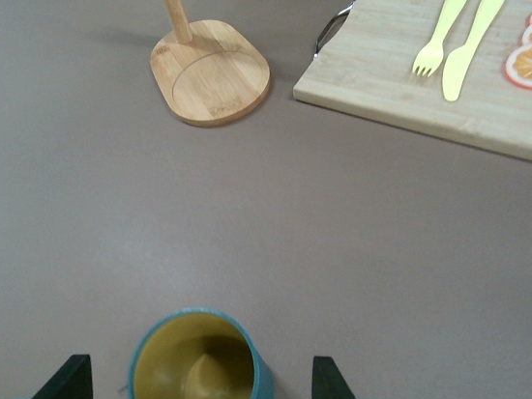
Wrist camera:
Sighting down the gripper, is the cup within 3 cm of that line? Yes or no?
no
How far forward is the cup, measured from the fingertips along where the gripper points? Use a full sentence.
Looking down the gripper's axis, the fingertips are behind the cup by 14.4 cm.
